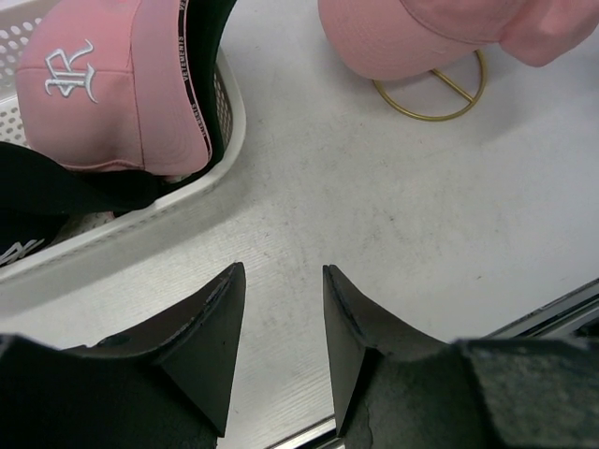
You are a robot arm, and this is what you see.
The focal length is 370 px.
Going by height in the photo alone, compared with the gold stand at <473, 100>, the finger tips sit lower.
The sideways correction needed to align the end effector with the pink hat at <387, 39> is 8.3cm right.
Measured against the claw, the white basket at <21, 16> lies left.
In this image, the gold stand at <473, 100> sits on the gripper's right.
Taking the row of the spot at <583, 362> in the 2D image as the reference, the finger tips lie above it.
